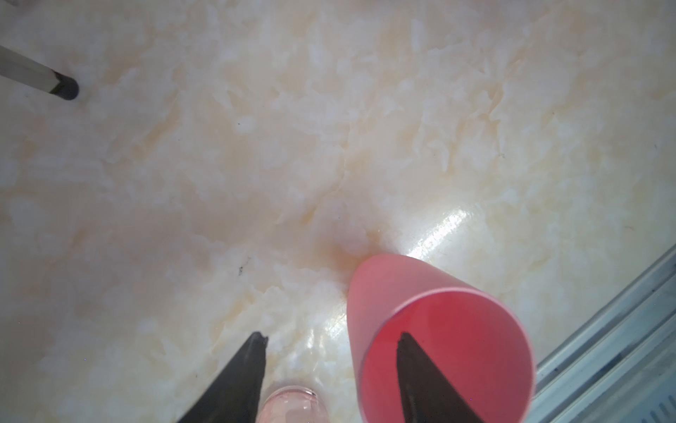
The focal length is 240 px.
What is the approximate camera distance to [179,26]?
0.182m

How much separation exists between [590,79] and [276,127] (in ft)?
0.882

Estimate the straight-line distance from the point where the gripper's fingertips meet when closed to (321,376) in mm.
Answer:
139

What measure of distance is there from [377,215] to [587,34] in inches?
8.93

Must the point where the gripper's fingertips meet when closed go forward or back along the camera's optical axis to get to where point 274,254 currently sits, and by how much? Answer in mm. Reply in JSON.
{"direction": "forward", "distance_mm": 102}

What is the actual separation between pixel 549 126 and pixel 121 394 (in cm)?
41.9

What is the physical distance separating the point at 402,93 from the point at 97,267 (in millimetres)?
280

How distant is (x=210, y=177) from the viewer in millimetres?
190

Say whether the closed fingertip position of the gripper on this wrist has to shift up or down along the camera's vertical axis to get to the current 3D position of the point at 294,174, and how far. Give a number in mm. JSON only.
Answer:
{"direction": "up", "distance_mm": 79}

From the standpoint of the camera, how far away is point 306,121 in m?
0.191

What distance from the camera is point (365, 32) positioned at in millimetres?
189

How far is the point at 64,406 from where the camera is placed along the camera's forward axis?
0.196 meters

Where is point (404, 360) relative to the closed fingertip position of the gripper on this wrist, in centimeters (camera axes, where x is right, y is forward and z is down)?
(2.8, -0.9, -0.1)

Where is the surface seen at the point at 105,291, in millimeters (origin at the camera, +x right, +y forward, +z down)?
(-181, 192, 61)

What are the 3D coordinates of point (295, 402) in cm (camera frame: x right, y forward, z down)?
(-2.7, 19.1, 14.4)

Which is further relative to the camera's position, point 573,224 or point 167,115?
point 573,224

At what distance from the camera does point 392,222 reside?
200 millimetres

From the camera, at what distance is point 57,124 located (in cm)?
18.2

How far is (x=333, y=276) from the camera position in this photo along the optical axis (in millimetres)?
200

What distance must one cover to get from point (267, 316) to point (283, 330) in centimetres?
1.7

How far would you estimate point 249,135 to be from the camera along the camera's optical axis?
0.622 feet

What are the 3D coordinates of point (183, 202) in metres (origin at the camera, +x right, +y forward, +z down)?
(-0.117, 0.190, -0.006)

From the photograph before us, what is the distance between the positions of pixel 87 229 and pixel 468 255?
31.5 centimetres

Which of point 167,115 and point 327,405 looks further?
point 327,405
